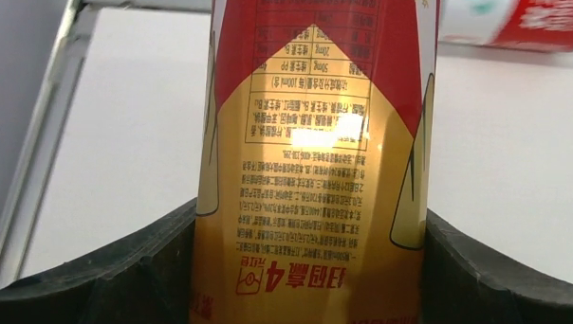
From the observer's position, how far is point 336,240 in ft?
0.283

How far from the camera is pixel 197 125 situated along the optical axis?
275 millimetres

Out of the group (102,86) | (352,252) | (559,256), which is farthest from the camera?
(102,86)

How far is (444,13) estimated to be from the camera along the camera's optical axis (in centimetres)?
23.5

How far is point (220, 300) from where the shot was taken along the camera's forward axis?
0.298 ft

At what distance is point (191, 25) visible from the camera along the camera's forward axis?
297 millimetres

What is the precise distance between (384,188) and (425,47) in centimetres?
3.6

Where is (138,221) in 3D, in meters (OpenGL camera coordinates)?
(-0.090, -0.036, -0.261)

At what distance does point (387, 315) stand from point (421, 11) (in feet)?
0.232

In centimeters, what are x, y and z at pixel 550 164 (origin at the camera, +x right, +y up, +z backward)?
(16.6, -0.2, -24.4)

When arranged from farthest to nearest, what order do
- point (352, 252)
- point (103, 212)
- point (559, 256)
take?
point (103, 212) → point (559, 256) → point (352, 252)

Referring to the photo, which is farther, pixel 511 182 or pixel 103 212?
pixel 103 212

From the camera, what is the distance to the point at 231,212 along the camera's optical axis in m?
0.091

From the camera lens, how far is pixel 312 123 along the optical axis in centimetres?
8.8

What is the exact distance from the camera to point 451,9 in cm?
23.1

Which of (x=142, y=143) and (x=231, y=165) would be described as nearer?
(x=231, y=165)

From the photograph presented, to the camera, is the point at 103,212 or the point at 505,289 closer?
the point at 505,289

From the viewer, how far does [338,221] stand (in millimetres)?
86

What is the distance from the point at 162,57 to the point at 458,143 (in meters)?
0.208

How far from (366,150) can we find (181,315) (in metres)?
0.064

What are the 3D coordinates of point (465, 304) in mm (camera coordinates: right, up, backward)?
(34, -27, -75)
